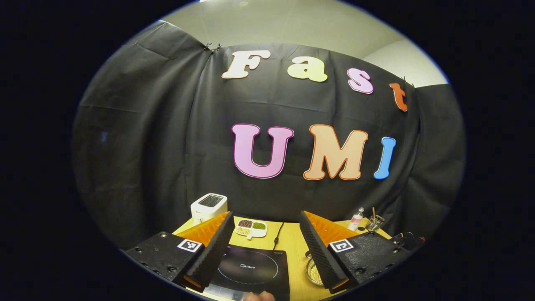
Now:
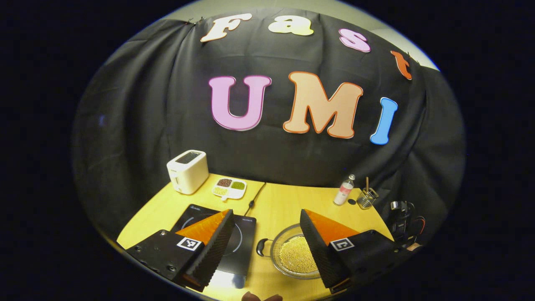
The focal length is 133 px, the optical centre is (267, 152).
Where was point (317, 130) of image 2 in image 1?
[331, 176]
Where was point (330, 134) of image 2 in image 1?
[341, 178]
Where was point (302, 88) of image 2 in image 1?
[320, 141]
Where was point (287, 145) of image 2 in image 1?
[305, 190]
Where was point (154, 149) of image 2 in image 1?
[171, 188]
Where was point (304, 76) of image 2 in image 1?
[322, 129]
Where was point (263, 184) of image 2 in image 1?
[282, 223]
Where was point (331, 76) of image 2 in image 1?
[342, 124]
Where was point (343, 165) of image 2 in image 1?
[352, 201]
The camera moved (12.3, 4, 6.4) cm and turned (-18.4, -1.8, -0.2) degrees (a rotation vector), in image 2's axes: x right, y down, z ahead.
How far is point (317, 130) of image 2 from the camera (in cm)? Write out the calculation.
Same point in image 1: (331, 176)
Lens distortion: too large to triangulate
Estimated depth ≈ 54.4 cm
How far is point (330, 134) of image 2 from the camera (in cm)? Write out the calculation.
Same point in image 1: (341, 178)
Lens distortion: too large to triangulate
Estimated depth ≈ 54.7 cm
